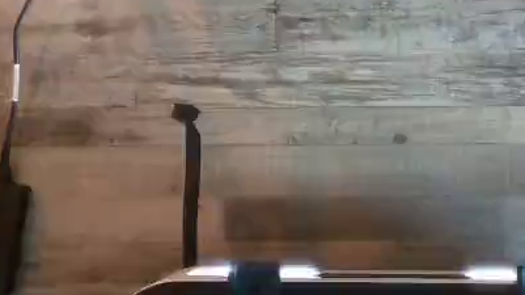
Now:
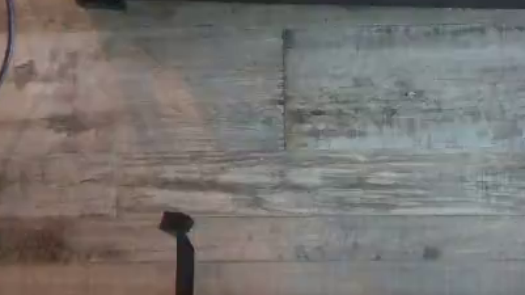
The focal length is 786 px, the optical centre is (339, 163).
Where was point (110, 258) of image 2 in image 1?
[130, 142]
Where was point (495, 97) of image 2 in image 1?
[455, 6]
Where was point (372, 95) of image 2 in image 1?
[350, 4]
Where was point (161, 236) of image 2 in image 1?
[173, 124]
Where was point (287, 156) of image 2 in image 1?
[278, 57]
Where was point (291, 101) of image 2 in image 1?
[281, 10]
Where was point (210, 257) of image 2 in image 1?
[213, 142]
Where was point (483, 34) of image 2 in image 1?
out of view
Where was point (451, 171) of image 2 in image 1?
[417, 69]
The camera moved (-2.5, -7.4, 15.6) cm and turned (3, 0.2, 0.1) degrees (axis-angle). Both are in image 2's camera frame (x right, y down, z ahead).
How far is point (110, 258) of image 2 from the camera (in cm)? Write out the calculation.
Same point in image 1: (130, 142)
Lens distortion: small
With the camera's turn undone = (130, 142) rotated by (-3, -0.2, -0.1) degrees = (127, 184)
Disparity in y = 184 − 258 = -74 px
Pixels from centre = 184 − 163 = 21 px
Depth = (focal length × move down − pixels from centre × move ahead) ÷ disparity = (786 × (-7.4) − 21 × 15.6) ÷ (-74) = (-5816.4 − 327.6) ÷ (-74) = -6144 ÷ (-74) = 83.0 cm
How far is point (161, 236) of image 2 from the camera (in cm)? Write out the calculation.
Same point in image 1: (173, 124)
Lens distortion: small
With the camera's turn undone = (173, 124) rotated by (-3, -0.2, -0.1) degrees = (170, 165)
Disparity in y = 165 − 236 = -71 px
Pixels from centre = 165 − 163 = 2 px
Depth = (focal length × move down − pixels from centre × move ahead) ÷ disparity = (786 × (-7.4) − 2 × 15.6) ÷ (-71) = (-5816.4 − 31.2) ÷ (-71) = -5847.6 ÷ (-71) = 82.4 cm
